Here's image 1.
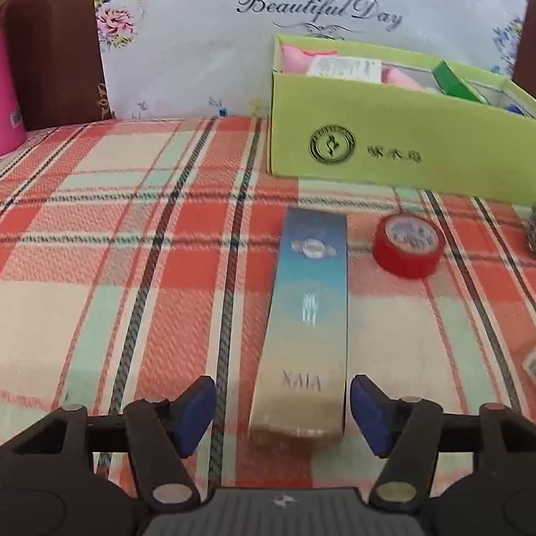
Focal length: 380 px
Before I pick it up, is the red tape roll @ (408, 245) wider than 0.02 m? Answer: Yep.
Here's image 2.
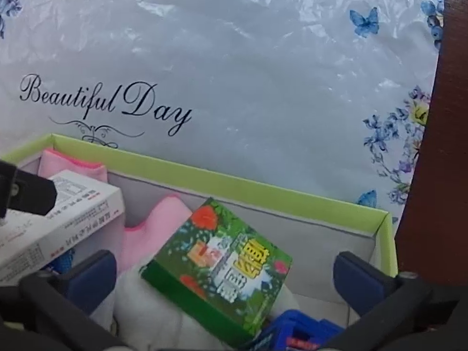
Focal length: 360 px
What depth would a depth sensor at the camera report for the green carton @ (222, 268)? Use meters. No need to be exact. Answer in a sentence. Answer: The green carton @ (222, 268) sits about 0.17 m away.
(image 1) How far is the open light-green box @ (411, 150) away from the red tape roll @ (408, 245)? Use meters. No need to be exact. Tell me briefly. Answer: 0.10 m or so.
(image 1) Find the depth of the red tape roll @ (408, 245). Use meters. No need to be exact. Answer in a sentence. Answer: I'd estimate 0.23 m.
